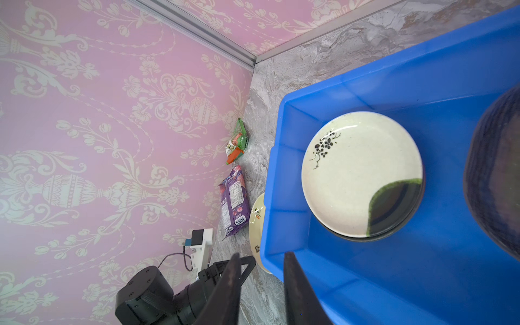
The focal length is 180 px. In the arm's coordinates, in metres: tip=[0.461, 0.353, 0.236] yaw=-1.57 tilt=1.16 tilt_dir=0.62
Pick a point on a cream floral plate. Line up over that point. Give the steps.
Cream floral plate: at (357, 171)
Spot straight below the gripper: (403, 246)
Gap right in the image ≈ -0.024 m
Gap up in the image ≈ 0.088 m
Image right, in the arm's axes = (cos(yaw), sin(yaw)) = (cos(-1.57), sin(-1.57)) = (0.001, -1.000)
Image up, in the arm's axes = (-sin(yaw), cos(yaw)) = (1.000, 0.001)
Move = gap right * image right + gap up * image up = -0.024 * (0.001, -1.000) + 0.088 * (1.000, 0.001) = (0.088, 0.024) m
Target = tip + move = (0.461, 0.353) + (0.088, 0.024) = (0.549, 0.377) m
Length of the move = sqrt(0.088^2 + 0.024^2) = 0.091 m
Lined up to begin with (within 0.02 m)? 0.091 >= 0.02, so no
